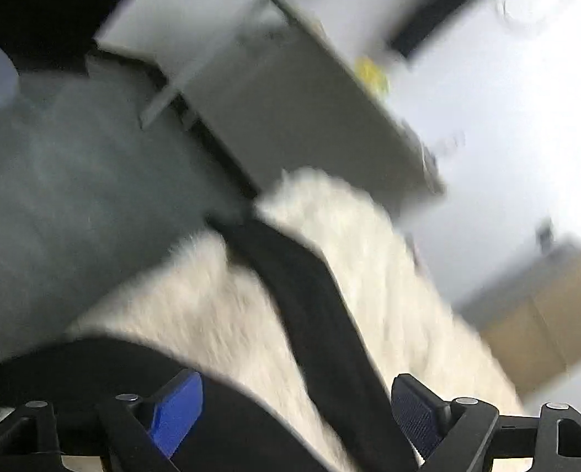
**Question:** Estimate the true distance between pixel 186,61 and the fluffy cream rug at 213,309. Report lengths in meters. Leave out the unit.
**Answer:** 1.89

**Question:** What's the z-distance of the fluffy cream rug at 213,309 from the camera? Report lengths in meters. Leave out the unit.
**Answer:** 0.30

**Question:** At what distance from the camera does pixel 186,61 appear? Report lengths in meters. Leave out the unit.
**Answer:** 1.89

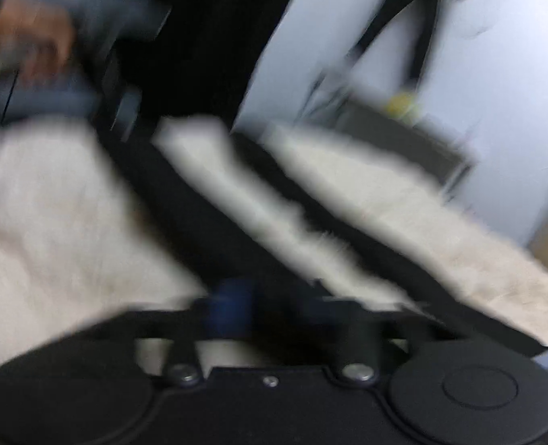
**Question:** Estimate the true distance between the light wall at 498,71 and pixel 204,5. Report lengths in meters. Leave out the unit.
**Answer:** 1.63

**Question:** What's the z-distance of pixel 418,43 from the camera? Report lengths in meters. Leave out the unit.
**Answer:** 1.39

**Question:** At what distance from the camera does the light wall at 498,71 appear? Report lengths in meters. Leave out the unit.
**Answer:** 1.16

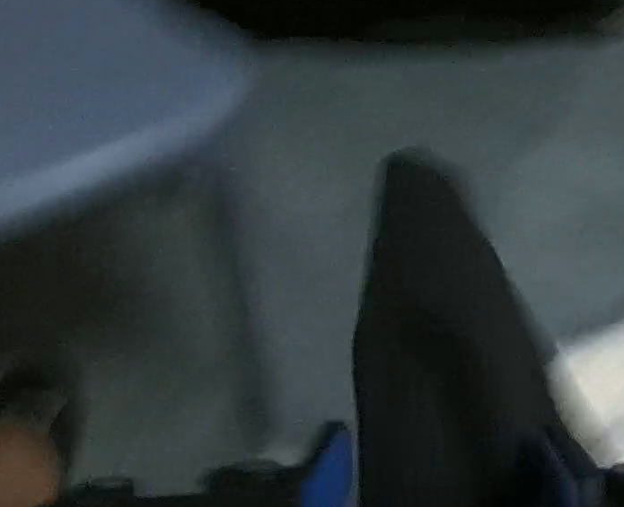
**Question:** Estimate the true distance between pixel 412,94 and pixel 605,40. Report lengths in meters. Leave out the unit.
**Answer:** 0.58

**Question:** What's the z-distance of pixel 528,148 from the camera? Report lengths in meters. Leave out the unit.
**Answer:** 1.11

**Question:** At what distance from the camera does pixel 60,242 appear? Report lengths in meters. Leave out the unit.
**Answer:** 0.97

